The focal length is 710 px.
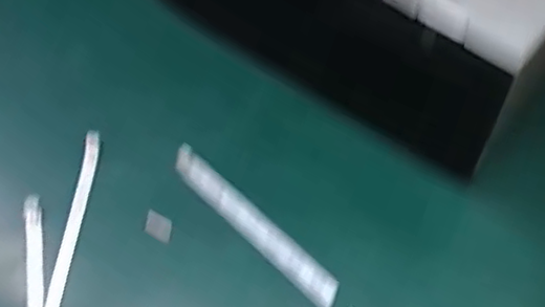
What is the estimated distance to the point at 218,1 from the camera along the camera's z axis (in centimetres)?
35.6

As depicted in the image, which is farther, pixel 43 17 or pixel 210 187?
pixel 43 17

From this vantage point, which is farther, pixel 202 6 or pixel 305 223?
pixel 202 6

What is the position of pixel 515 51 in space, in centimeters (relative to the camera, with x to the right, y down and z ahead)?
(7.8, -3.3, 23.1)

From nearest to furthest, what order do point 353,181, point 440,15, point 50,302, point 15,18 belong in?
point 440,15, point 50,302, point 353,181, point 15,18

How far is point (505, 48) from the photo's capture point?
23.1 cm

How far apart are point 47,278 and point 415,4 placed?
0.565 ft

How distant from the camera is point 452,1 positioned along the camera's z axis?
0.787 feet

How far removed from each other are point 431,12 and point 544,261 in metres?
0.11

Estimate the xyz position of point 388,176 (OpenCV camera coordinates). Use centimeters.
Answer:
(4.9, 1.0, 30.2)

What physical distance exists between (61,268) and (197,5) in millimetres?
147

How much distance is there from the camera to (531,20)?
236 mm

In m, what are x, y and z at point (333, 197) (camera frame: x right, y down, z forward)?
(0.025, 0.018, 0.295)

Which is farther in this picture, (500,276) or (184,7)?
(184,7)

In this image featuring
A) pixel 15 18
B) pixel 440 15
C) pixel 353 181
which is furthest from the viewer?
pixel 15 18

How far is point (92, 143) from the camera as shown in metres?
0.31

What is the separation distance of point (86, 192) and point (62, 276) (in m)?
0.04

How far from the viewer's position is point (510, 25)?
235 millimetres

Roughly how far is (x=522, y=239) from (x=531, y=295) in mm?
24

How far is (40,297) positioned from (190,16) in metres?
0.16

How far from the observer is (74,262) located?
0.28 m

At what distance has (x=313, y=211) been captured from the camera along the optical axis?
0.29m

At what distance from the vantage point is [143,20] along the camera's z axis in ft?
1.20
